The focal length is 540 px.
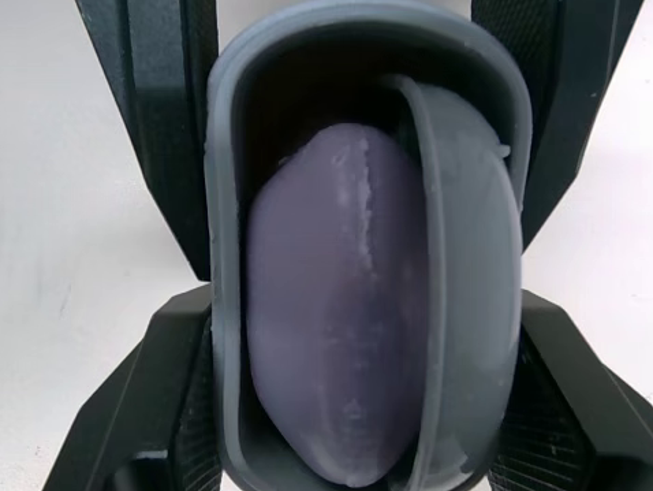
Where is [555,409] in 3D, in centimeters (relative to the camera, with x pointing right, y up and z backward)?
(2.6, -1.9, -6.1)

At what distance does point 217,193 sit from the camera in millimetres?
63

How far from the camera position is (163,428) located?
0.187ft

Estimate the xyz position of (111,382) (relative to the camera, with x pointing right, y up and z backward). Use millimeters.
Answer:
(-26, -17, -63)

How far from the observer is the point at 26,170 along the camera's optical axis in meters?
0.128

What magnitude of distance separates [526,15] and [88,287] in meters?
0.111

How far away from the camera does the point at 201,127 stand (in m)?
0.064

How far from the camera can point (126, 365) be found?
64mm

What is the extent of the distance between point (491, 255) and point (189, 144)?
3.7 cm

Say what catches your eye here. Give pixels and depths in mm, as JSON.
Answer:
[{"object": "smooth purple soap bar", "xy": [324, 323], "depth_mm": 57}, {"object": "grey inner tray", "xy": [461, 282], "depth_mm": 56}]

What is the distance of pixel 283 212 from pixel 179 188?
0.047ft

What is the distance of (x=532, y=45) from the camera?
0.071 metres

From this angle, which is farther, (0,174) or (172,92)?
(0,174)

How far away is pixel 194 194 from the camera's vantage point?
0.066 m

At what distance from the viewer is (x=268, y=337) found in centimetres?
6.2

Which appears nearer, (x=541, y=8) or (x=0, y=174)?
(x=541, y=8)
